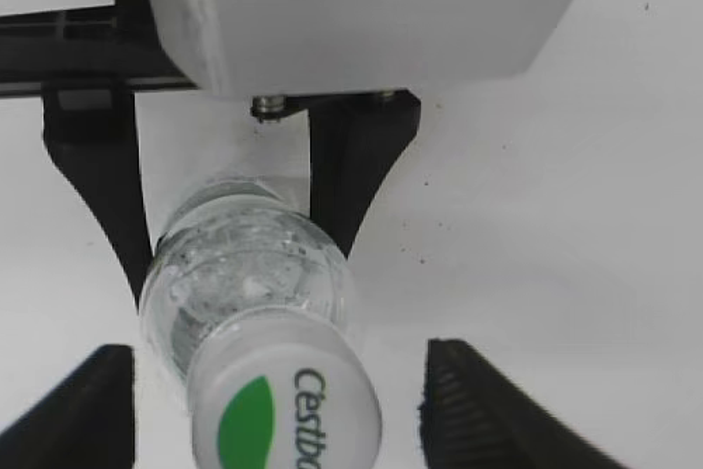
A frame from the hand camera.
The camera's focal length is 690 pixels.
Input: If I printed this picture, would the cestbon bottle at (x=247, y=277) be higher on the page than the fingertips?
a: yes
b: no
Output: a
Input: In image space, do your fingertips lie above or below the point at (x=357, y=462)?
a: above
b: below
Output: a
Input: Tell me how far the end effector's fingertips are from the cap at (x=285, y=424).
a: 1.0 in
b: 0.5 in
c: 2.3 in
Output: b
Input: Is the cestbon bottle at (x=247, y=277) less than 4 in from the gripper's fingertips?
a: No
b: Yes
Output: b
